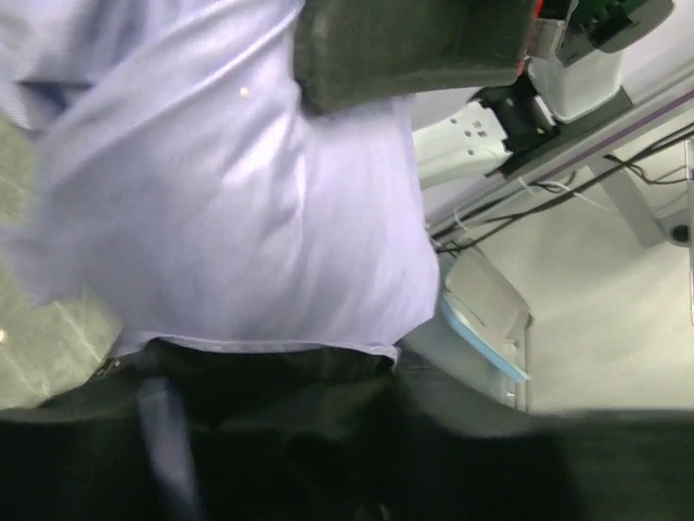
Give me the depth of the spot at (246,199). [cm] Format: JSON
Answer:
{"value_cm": 6.7}
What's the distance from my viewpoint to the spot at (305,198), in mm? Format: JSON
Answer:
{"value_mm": 70}
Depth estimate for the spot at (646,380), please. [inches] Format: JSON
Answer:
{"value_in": 41.5}
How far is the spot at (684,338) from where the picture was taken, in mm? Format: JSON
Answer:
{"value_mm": 991}
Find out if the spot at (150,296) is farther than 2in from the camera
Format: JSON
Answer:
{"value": true}
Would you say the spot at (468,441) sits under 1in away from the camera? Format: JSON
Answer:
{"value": false}
